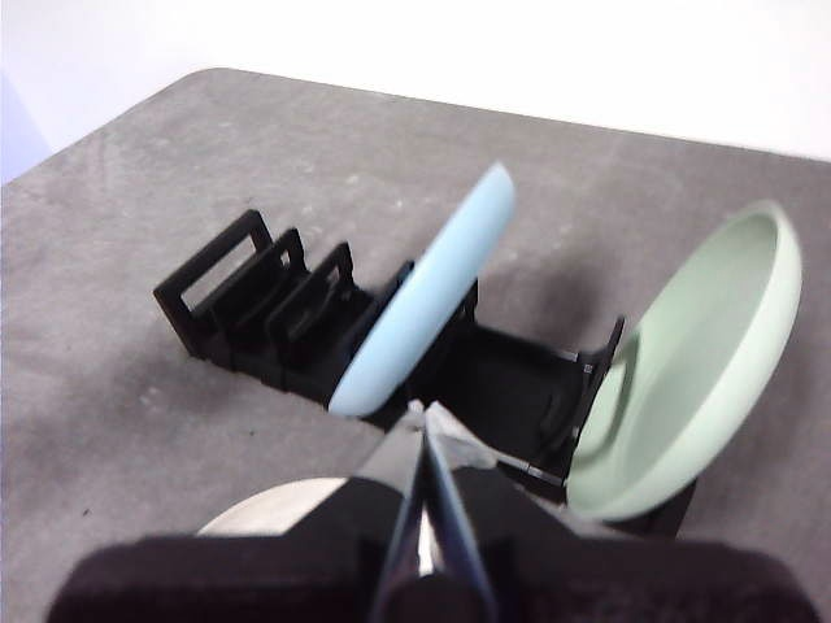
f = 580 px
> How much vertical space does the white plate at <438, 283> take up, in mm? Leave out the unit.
185
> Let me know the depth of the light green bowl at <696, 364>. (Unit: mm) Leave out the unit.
336
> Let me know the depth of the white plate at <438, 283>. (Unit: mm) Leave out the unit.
296
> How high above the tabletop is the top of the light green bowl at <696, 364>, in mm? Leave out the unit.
186
